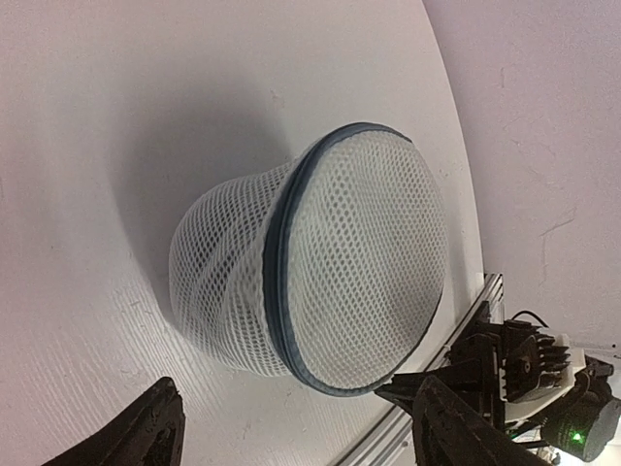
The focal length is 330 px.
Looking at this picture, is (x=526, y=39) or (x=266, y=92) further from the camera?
(x=526, y=39)

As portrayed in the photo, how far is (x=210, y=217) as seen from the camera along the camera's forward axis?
20.0cm

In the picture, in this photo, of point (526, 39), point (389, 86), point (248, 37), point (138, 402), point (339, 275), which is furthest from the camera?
point (526, 39)

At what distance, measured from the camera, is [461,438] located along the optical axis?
63 millimetres

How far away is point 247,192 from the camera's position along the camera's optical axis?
191 millimetres

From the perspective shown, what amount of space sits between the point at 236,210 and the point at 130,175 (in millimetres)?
97

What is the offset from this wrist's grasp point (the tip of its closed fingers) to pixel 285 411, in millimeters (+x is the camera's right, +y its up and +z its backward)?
(-16, -132, -207)

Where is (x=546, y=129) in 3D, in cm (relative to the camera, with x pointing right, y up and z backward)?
(49.2, 19.8, -52.4)

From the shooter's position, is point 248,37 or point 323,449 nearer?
point 248,37

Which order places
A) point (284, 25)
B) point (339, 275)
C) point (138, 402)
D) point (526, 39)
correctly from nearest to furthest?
point (138, 402) < point (339, 275) < point (284, 25) < point (526, 39)

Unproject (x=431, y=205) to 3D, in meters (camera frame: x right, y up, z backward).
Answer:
(0.087, 0.015, -0.214)

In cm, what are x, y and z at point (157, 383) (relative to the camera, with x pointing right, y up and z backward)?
(-4.2, -4.5, -8.3)

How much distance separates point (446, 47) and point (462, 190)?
32.9 cm

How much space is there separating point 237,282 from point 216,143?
14.7 cm

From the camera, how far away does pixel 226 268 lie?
0.175 meters

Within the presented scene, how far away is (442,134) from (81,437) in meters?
0.652

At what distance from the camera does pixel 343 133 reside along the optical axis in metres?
0.156

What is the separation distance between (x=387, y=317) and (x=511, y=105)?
2.009 feet

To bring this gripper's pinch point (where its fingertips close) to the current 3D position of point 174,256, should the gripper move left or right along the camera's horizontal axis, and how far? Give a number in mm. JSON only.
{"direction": "left", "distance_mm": 89}

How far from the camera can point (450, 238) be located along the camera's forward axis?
0.552 meters

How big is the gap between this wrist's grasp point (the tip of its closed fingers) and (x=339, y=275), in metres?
0.078

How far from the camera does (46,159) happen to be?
6.88 inches

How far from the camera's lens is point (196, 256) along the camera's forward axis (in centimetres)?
19.6

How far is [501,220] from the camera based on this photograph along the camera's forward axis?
2.148 feet

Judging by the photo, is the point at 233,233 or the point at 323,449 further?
the point at 323,449

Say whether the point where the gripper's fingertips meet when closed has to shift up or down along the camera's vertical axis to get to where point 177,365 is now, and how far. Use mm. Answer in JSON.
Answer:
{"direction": "down", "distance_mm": 55}

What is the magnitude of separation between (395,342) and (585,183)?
0.609 m
